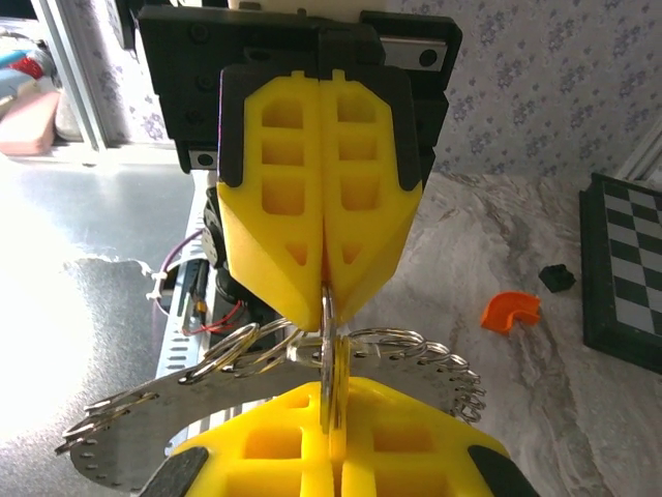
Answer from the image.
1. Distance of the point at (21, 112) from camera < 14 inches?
No
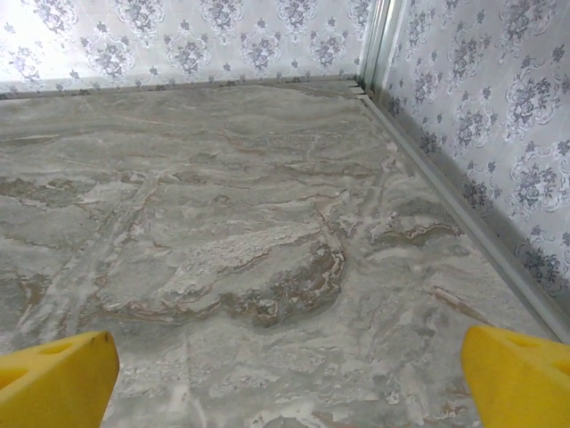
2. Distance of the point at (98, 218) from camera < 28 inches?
Yes
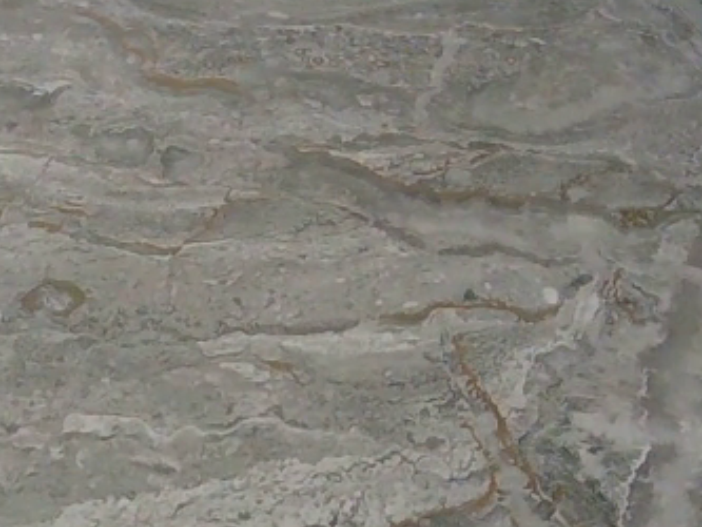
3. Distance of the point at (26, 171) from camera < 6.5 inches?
No
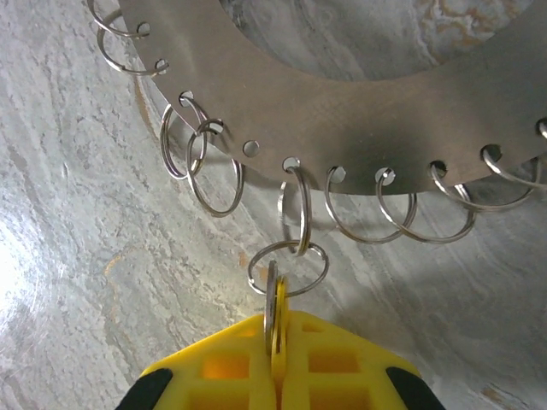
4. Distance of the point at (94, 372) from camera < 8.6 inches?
Yes
